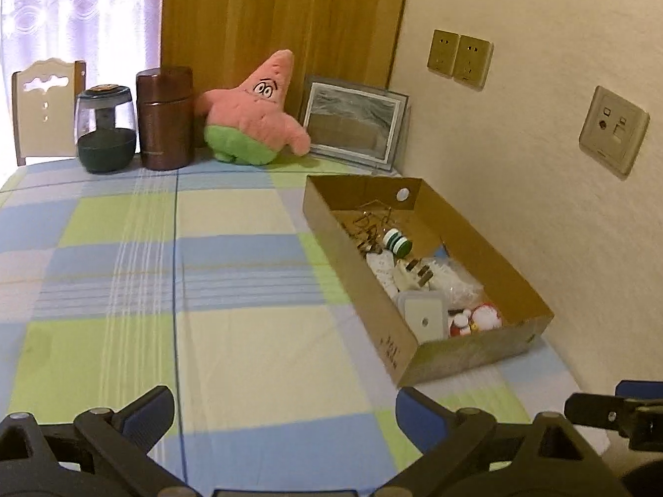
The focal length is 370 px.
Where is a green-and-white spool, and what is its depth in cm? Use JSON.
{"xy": [396, 242], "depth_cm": 49.2}
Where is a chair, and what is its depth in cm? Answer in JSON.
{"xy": [46, 110], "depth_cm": 102.0}
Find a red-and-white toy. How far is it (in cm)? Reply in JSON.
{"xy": [484, 319], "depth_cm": 37.0}
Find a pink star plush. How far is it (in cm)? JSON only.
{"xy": [254, 112], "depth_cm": 60.6}
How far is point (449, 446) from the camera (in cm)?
7.5
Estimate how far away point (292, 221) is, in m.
0.552
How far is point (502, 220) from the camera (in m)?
0.490
